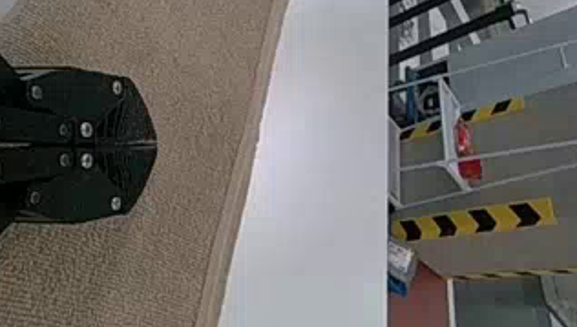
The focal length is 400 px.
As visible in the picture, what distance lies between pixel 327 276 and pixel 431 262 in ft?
7.725

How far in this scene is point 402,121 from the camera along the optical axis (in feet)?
8.632

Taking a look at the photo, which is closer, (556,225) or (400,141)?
(556,225)

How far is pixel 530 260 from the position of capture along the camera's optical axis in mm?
2216

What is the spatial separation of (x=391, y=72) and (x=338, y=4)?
240.0 cm

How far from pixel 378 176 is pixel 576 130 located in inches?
74.56

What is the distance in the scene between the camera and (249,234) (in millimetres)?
284

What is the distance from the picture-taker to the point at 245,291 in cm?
27.0

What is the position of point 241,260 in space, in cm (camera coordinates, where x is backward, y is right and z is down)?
(-27.3, -3.2, 6.5)

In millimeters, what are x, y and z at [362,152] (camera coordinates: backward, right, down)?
(-450, 84, -13)

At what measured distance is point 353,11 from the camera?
53.0cm

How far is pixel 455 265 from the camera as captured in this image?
245.3cm

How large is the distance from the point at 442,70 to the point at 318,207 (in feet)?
8.257

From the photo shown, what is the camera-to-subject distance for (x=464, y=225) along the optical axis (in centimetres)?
202.2

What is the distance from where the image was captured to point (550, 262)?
2188 millimetres

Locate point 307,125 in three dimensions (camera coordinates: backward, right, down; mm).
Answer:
(-379, 18, -37)

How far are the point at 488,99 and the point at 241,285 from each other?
7.689ft

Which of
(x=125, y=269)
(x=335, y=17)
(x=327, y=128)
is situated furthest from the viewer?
(x=335, y=17)

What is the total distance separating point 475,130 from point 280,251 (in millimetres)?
2196

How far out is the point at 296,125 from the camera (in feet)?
1.195

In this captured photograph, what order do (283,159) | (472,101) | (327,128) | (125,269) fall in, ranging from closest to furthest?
(125,269), (283,159), (327,128), (472,101)

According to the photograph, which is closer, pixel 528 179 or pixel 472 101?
pixel 528 179

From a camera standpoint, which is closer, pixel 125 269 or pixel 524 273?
pixel 125 269
